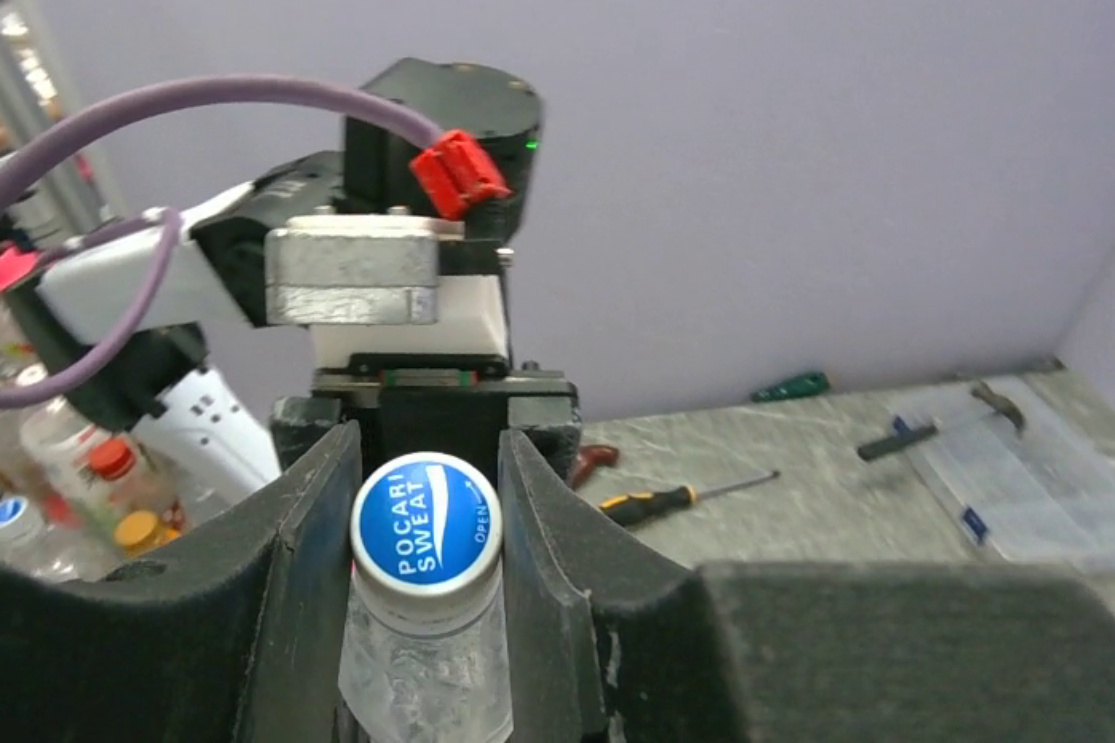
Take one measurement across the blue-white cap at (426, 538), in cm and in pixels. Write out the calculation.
Actual size ≈ 3.3 cm
Endpoints: (426, 453), (426, 632)
Size in pixels = 632 - 453 = 179 px
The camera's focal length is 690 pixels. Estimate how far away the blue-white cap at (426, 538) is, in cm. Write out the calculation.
Depth = focal length * actual size / size in pixels = 690 * 3.3 / 179 = 12.7 cm
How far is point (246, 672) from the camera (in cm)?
7.1
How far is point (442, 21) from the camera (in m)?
0.576
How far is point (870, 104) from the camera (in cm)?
61.8
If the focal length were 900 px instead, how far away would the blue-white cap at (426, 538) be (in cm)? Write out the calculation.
Depth = focal length * actual size / size in pixels = 900 * 3.3 / 179 = 16.6 cm
